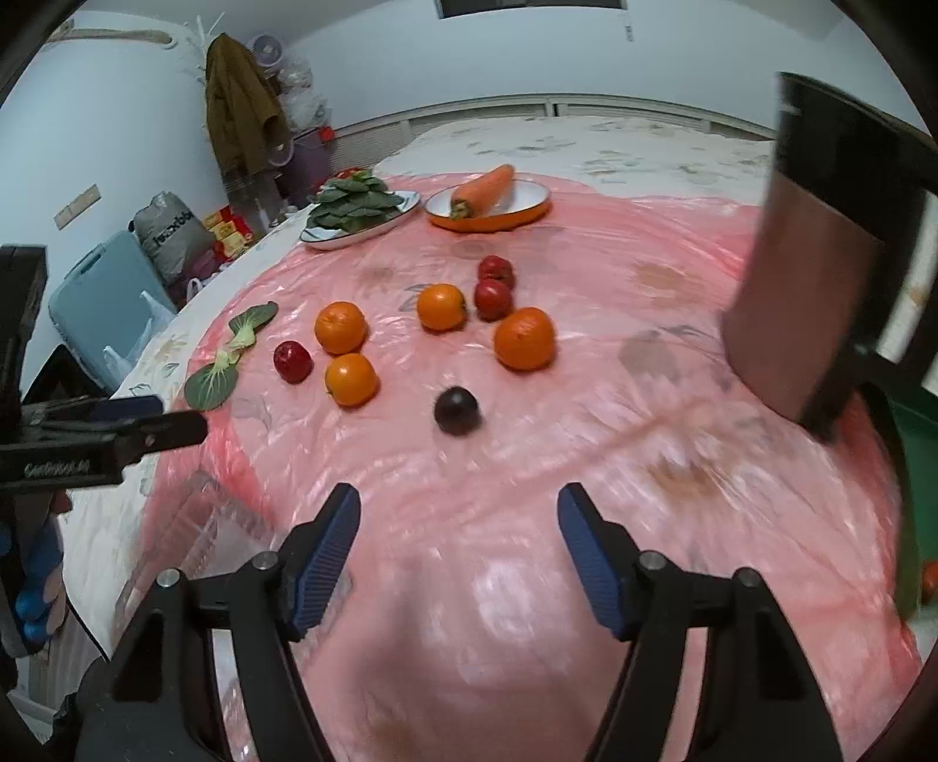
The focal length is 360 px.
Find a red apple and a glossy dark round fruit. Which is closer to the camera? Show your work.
Red apple: pixel (291, 358), depth ~ 27.2 cm
Glossy dark round fruit: pixel (457, 414), depth ~ 20.9 cm
Comparison: 20.9 < 27.2
Closer: glossy dark round fruit
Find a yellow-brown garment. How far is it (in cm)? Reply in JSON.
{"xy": [233, 125], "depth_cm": 107.4}
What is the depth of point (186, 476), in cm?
22.6
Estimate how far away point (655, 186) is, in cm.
44.7
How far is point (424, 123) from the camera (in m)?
1.596
